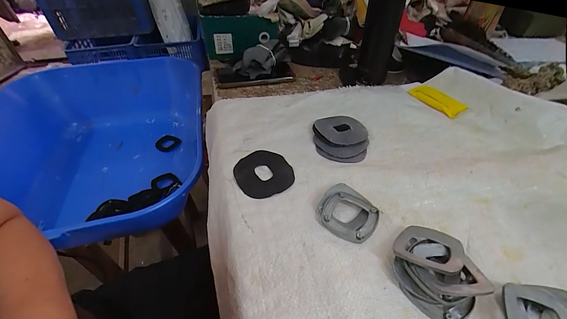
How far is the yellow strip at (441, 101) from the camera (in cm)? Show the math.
Edge pixels: (414, 87), (460, 113)
Physical size ≈ 10.0 cm
Size in pixels = sqrt((460 - 414)^2 + (113 - 87)^2) = 53 px
Focal length ≈ 270 px
Distance from the camera = focal length * physical size / size in pixels = 270 * 10.0 / 53 = 50.9 cm
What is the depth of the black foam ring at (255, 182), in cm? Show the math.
Edge pixels: (233, 174), (294, 174)
Physical size ≈ 8.4 cm
Size in pixels = 294 - 233 = 61 px
Distance from the camera = focal length * physical size / size in pixels = 270 * 8.4 / 61 = 37.2 cm
